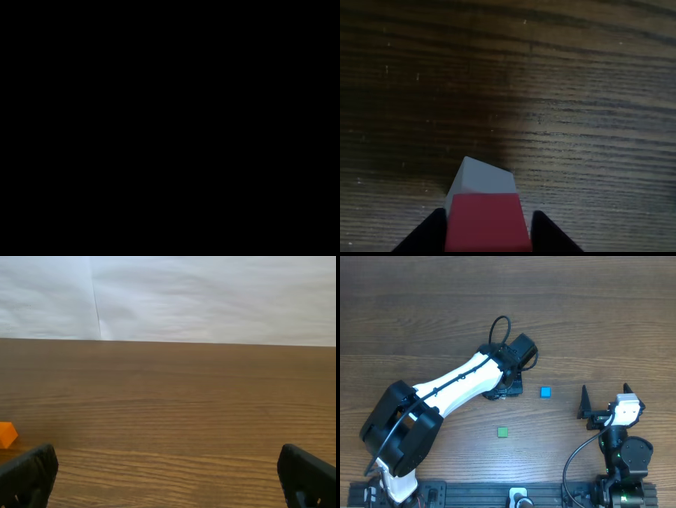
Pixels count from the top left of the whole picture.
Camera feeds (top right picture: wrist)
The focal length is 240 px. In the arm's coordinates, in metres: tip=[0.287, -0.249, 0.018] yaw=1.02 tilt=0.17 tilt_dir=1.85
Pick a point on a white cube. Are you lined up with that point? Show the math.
White cube: at (485, 178)
Going straight down, the gripper lands at: (483, 185)
Error right in the image ≈ 0.001 m
Error up in the image ≈ 0.011 m
Image right, in the arm's axes = (cos(yaw), sin(yaw)) = (cos(1.02), sin(1.02)) = (0.523, 0.852)
Image up, in the arm's axes = (-sin(yaw), cos(yaw)) = (-0.852, 0.523)
Move = error right · image right + error up · image up = 0.001 · (0.523, 0.852) + 0.011 · (-0.852, 0.523) = (-0.009, 0.007) m
New position = tip + move = (0.287, -0.249) + (-0.009, 0.007) = (0.278, -0.242) m
Distance to move = √((-0.009)² + 0.007²) = 0.011 m
Lined up (within 0.02 m)? 0.011 < 0.02, so yes
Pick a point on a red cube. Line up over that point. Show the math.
Red cube: at (485, 236)
Going straight down, the gripper lands at: (483, 185)
Error right in the image ≈ -0.001 m
Error up in the image ≈ 0.013 m (measured parallel to the ground, though from here the point appears below the landing spot)
Image right, in the arm's axes = (cos(yaw), sin(yaw)) = (cos(1.02), sin(1.02)) = (0.523, 0.852)
Image up, in the arm's axes = (-sin(yaw), cos(yaw)) = (-0.852, 0.523)
Move = error right · image right + error up · image up = -0.001 · (0.523, 0.852) + 0.013 · (-0.852, 0.523) = (-0.012, 0.006) m
New position = tip + move = (0.287, -0.249) + (-0.012, 0.006) = (0.275, -0.243) m
Distance to move = √((-0.012)² + 0.006²) = 0.013 m
Already lined up (within 0.02 m)? 0.013 < 0.02, so yes
